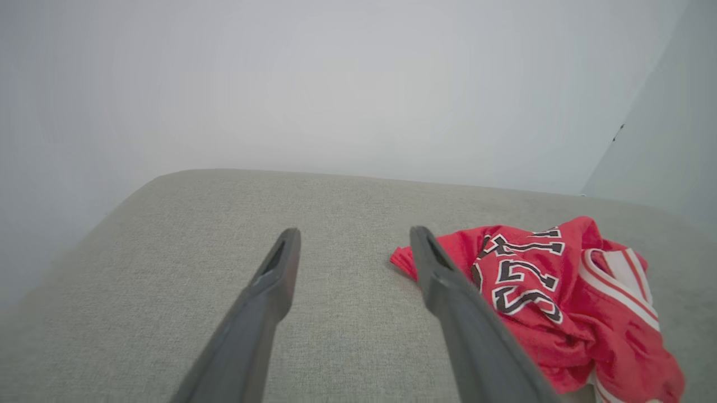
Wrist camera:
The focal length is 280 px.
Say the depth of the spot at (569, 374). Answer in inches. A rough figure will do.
8 inches
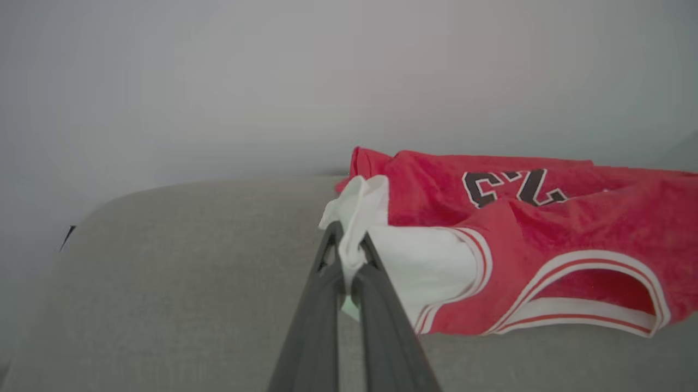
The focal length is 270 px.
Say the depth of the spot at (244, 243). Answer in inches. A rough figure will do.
11 inches
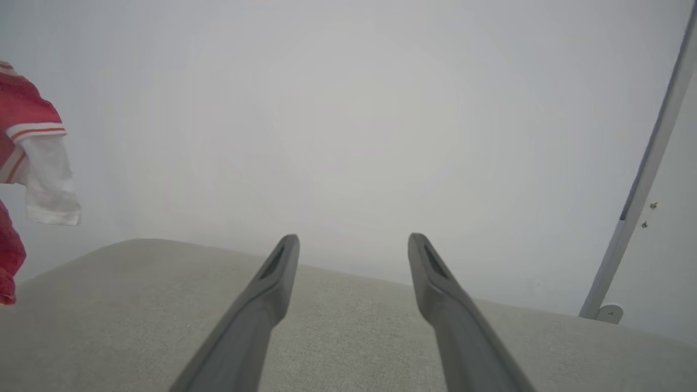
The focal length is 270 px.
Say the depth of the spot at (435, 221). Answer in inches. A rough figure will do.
21 inches
